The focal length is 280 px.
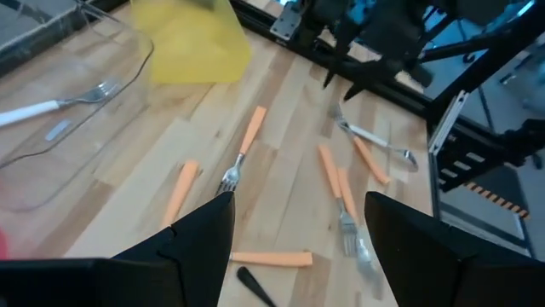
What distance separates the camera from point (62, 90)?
404 millimetres

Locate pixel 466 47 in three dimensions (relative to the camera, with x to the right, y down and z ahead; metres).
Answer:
(0.385, -0.219, 0.550)

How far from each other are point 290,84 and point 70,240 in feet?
1.497

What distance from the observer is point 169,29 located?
552 millimetres

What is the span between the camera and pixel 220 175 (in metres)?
0.416

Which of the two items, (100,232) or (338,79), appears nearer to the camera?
(100,232)

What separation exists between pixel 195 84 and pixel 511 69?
4587 mm

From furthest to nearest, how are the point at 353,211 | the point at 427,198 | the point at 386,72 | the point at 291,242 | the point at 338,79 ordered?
the point at 338,79 > the point at 427,198 > the point at 353,211 > the point at 291,242 > the point at 386,72

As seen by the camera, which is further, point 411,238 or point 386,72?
point 386,72

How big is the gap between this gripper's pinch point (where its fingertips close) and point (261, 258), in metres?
0.277

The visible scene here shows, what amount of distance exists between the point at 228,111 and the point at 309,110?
17.0 cm

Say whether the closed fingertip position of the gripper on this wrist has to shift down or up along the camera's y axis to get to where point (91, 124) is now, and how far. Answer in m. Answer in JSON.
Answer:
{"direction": "up", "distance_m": 0.065}

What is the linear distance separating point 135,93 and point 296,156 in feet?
0.937

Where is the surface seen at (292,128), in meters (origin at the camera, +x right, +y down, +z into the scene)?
(0.032, -0.052, 0.520)

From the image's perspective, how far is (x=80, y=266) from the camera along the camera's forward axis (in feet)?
0.115

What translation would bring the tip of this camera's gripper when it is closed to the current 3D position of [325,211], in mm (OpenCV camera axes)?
(71, 70, 332)

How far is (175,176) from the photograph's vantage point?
0.391 metres

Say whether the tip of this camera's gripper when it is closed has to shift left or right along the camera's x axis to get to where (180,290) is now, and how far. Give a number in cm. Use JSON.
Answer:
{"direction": "left", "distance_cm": 3.1}

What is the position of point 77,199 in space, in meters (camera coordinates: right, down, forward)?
(-0.241, 0.052, 0.333)

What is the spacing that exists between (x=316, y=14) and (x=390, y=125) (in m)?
0.294

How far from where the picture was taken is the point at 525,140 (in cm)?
66.1

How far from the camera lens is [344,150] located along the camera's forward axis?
1.746 ft

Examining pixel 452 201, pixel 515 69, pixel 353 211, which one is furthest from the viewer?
pixel 515 69

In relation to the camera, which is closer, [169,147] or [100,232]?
[100,232]

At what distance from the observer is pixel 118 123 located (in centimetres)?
40.6

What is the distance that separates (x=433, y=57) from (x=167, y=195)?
1.939 ft

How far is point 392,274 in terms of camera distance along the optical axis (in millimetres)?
87
